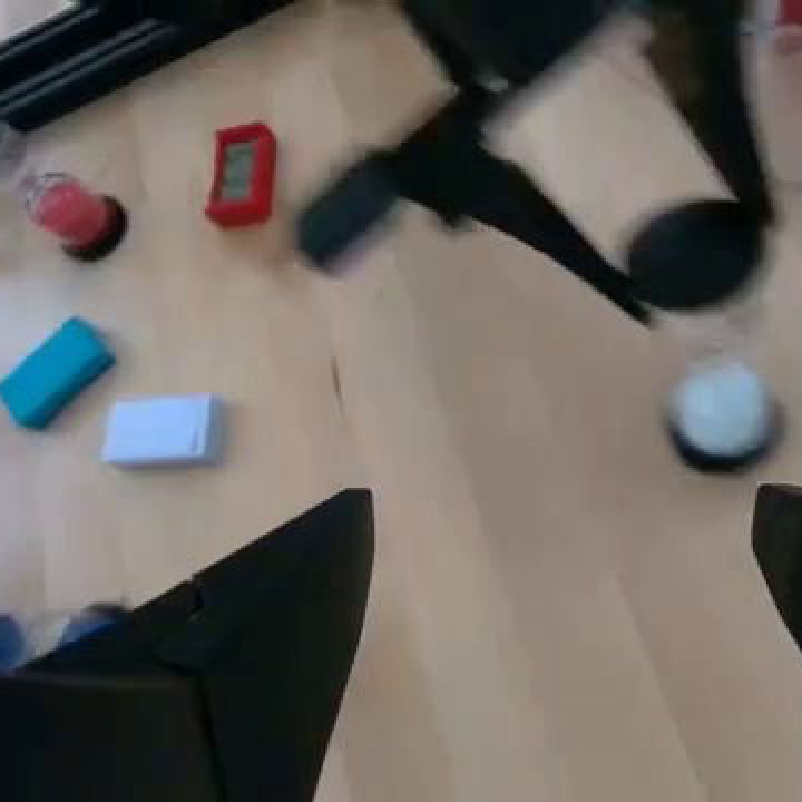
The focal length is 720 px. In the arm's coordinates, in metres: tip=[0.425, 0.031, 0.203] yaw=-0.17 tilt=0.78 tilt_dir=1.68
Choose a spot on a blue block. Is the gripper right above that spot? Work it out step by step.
Blue block: pixel (70, 359)
Spot straight below the gripper: (666, 629)
Error right in the image ≈ -0.319 m
Error up in the image ≈ 0.151 m
Image right, in the arm's axes = (cos(yaw), sin(yaw)) = (cos(-0.17), sin(-0.17)) = (0.986, -0.169)
Image up, in the arm's axes = (-sin(yaw), cos(yaw)) = (0.169, 0.986)
Move = error right × image right + error up × image up = -0.319 × (0.986, -0.169) + 0.151 × (0.169, 0.986) = (-0.289, 0.203) m
New position = tip + move = (0.425, 0.031) + (-0.289, 0.203) = (0.136, 0.234) m
Distance to move = √((-0.289)² + 0.203²) = 0.353 m
Lined up (within 0.02 m)? 0.353 ≥ 0.02, so no
